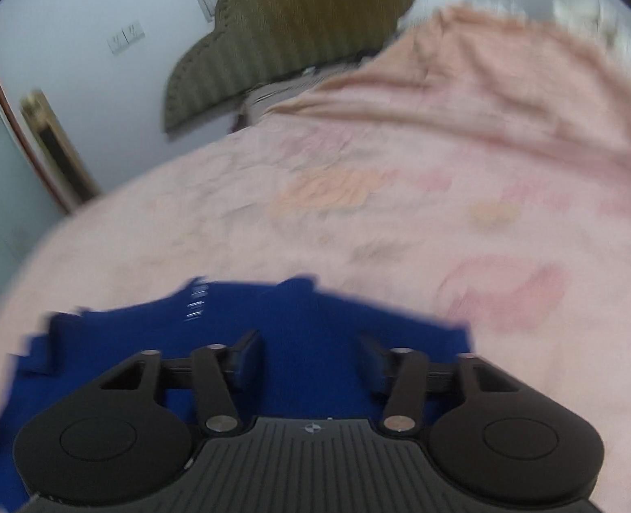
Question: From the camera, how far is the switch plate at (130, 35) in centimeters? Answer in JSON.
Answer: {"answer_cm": 85.5}

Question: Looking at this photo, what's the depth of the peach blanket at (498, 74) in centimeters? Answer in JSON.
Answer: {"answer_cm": 31.0}

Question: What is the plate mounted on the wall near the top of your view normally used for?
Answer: It is normally used for switching lights or other electrical devices on and off.

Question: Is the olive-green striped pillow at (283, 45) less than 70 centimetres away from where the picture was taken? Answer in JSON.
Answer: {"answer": false}

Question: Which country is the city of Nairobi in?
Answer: Nairobi is in Kenya.

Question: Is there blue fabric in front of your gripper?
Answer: Yes, there is blue fabric just in front of the gripper.

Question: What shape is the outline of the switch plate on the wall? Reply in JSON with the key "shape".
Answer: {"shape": "rectangular"}

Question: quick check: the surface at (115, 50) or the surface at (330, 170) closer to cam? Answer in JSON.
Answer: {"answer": "surface at (330, 170)"}

